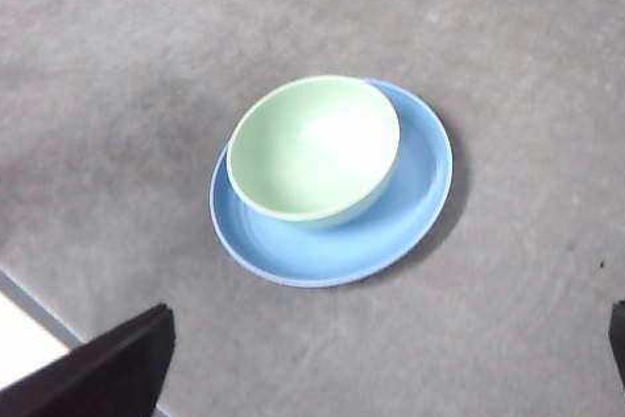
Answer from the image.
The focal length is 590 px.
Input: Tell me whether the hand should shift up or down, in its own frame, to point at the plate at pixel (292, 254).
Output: down
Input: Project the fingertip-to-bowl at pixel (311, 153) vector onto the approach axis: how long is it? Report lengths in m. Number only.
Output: 0.371
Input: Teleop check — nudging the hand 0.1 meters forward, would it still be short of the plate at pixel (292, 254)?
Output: Yes.
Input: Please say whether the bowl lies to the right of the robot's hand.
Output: No.
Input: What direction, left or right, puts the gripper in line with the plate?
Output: left
